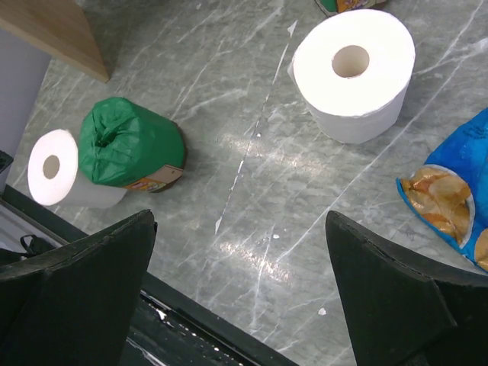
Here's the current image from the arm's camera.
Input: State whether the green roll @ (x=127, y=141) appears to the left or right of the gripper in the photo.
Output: left
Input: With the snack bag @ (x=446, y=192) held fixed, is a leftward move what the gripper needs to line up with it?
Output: no
